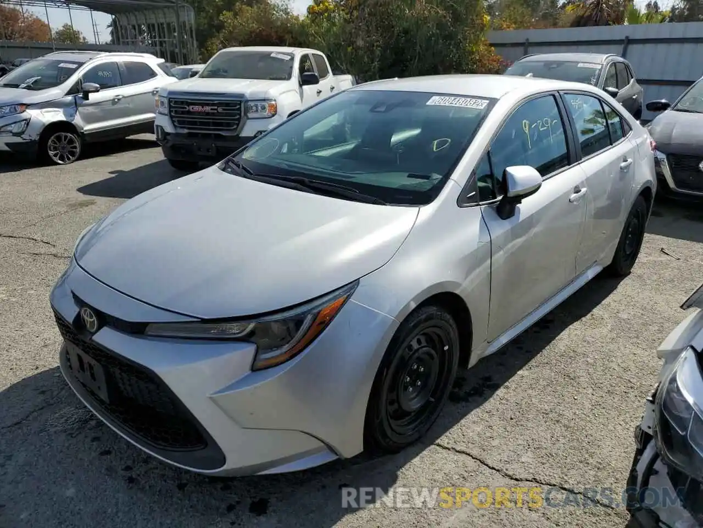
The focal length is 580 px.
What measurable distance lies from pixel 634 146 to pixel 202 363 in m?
3.84

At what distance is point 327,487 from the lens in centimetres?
256

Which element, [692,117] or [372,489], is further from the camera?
[692,117]

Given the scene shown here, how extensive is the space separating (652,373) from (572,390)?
1.86ft

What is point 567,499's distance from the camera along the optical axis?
252 centimetres

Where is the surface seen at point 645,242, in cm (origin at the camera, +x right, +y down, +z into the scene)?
(296, -22, 584)

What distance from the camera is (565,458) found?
275 cm

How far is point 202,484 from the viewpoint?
8.37 feet

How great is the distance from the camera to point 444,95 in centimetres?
344

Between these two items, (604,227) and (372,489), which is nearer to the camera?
(372,489)

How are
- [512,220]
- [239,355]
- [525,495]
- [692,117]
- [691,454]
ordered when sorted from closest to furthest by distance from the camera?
[691,454] → [239,355] → [525,495] → [512,220] → [692,117]

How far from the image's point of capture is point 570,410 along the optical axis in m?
3.12

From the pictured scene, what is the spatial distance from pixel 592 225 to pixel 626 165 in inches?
29.5

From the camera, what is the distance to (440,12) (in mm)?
13797

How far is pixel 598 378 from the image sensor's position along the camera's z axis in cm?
342

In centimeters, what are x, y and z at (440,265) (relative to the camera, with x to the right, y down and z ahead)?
(40, 1, 259)

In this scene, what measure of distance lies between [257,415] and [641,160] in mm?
3808

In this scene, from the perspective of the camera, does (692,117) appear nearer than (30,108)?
Yes

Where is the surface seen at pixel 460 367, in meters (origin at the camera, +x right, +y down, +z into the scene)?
(0.58, 0.55, 3.10)

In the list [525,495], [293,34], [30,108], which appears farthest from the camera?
[293,34]

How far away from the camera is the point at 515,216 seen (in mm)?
3064

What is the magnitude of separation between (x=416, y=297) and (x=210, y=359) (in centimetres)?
88

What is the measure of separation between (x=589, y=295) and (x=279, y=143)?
2684 mm
